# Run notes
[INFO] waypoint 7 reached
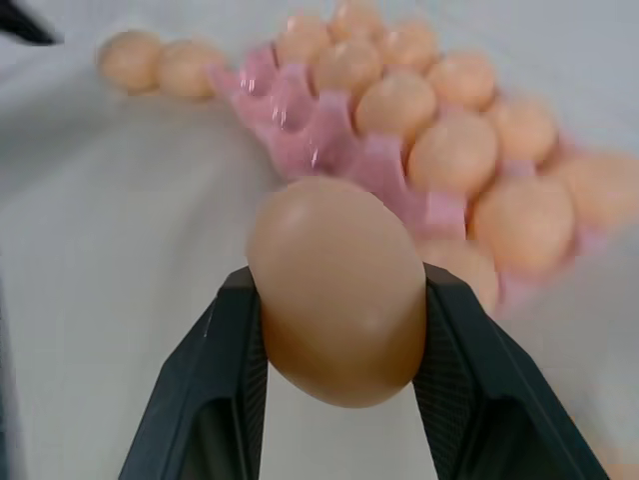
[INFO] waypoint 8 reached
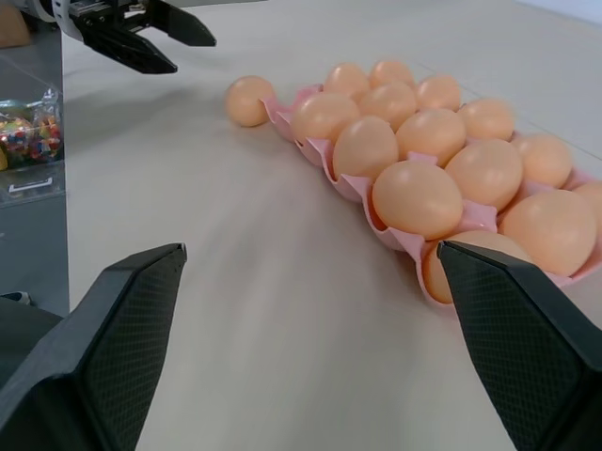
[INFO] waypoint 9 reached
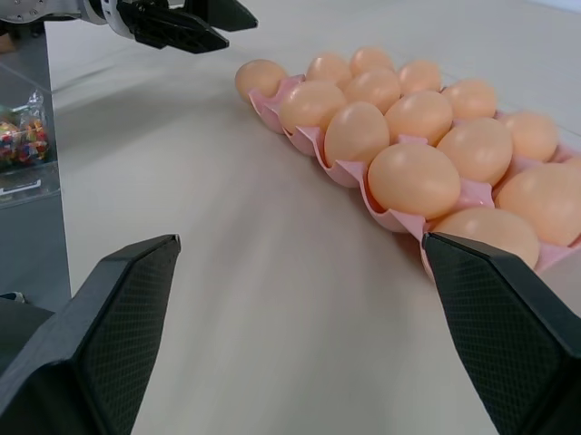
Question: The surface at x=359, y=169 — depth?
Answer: 20.3 centimetres

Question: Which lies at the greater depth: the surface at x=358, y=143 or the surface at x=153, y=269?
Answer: The surface at x=358, y=143

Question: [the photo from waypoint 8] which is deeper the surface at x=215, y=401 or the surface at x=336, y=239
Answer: The surface at x=336, y=239

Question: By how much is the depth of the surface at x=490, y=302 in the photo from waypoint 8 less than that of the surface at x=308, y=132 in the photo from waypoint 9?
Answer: 16.4 centimetres

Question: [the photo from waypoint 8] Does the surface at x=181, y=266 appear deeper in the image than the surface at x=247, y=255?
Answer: Nope

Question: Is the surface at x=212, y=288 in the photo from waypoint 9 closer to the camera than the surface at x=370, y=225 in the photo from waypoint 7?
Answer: Nope

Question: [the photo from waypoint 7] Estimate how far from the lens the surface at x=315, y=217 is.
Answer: 7.7 centimetres

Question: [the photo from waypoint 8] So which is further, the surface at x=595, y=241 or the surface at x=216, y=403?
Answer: The surface at x=595, y=241

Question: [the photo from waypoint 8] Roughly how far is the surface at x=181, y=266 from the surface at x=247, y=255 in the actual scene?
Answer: 12.3 centimetres

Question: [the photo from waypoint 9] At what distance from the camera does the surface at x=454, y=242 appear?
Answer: 9.0 centimetres

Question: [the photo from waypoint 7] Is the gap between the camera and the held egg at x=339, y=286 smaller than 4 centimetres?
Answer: Nope

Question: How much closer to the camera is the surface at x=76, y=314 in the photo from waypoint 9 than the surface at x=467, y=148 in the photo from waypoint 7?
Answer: 12.3 centimetres

